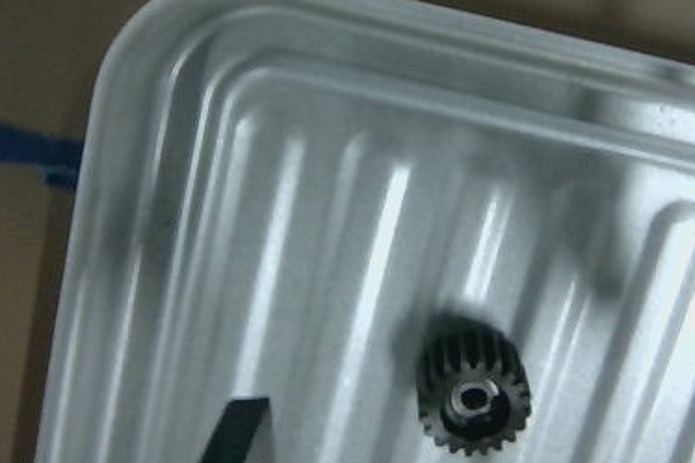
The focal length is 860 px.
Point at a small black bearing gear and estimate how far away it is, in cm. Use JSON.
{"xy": [472, 389], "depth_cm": 16.4}
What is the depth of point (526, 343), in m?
0.170
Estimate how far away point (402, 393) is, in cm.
17.2
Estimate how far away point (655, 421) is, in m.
0.175
